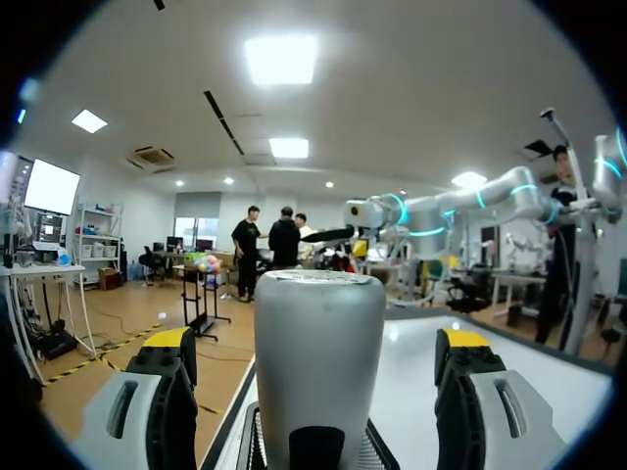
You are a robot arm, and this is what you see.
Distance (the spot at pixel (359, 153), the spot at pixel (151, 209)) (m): 5.04
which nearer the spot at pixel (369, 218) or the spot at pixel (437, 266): spot at pixel (369, 218)
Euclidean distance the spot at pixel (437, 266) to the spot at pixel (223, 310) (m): 3.06
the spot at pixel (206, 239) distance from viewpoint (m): 4.59
